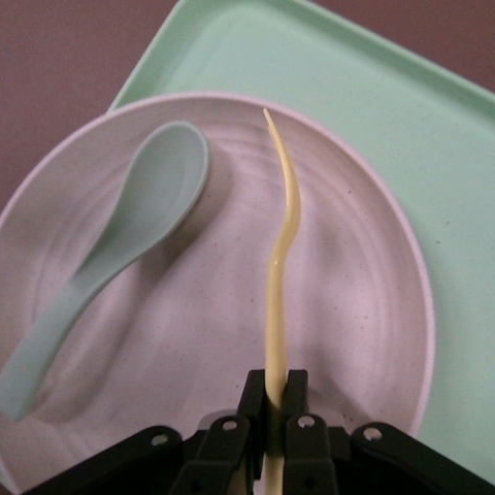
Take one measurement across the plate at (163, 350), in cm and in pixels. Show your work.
Real span ≈ 13.9 cm
Opposite edges: (166, 96), (212, 411)
Apparent span = √((212 - 166)² + (411 - 96)²) = 318 px
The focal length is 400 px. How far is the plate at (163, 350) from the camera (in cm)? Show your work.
Distance = focal length × real span / apparent span = 400 × 13.9 / 318 = 17.5 cm
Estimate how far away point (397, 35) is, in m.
0.191
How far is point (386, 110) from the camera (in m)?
0.186
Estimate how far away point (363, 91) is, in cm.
18.9
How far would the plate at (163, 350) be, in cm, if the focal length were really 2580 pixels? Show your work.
Distance = focal length × real span / apparent span = 2580 × 13.9 / 318 = 112.8 cm
